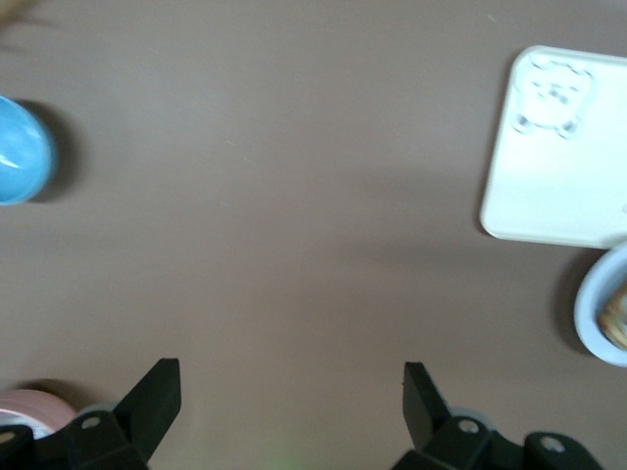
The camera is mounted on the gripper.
### Estimate depth: the spot at pixel (77, 78). (in cm) Use a full sentence.
In this image, the depth of the spot at pixel (77, 78) is roughly 49.2 cm.

### Work out how far the spot at pixel (286, 428) is from the camera's viewpoint. (in cm) Use a full sentence.
Measured from the camera, the spot at pixel (286, 428) is 64.0 cm away.

### Looking from the camera, how much further away is the spot at pixel (365, 369) than the spot at pixel (127, 212)? (in cm) Use a full sentence.
The spot at pixel (365, 369) sits deeper in the scene than the spot at pixel (127, 212), by 8.5 cm.

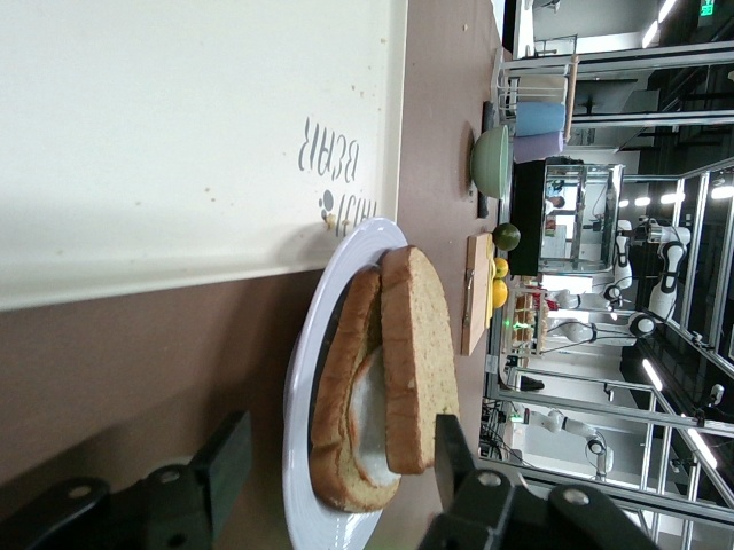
### Estimate depth: the spot at pixel (671, 273). (in cm) Use a full sentence.
In this image, the depth of the spot at pixel (671, 273) is roughly 212.2 cm.

### Work out how far the spot at pixel (225, 37) is from the camera's viewpoint. (in cm) Use a full sentence.
Measured from the camera, the spot at pixel (225, 37) is 18.2 cm away.

### Looking from the camera, how much further away is the spot at pixel (429, 177) than the spot at pixel (93, 322)? (in cm) Use a full sentence.
The spot at pixel (429, 177) sits deeper in the scene than the spot at pixel (93, 322), by 39.4 cm.

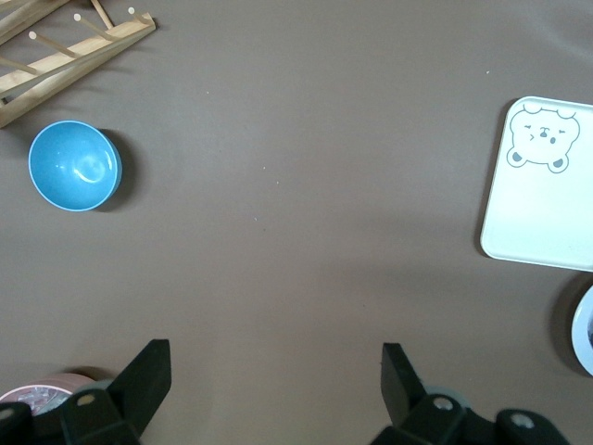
### Estimate depth: the spot at pixel (459, 198). (in cm) Use a full sentence.
In this image, the depth of the spot at pixel (459, 198) is roughly 59.9 cm.

### Work out how far the spot at pixel (440, 170) is from the camera's viewpoint. (in cm) Use a full sentence.
Measured from the camera, the spot at pixel (440, 170) is 59.3 cm away.

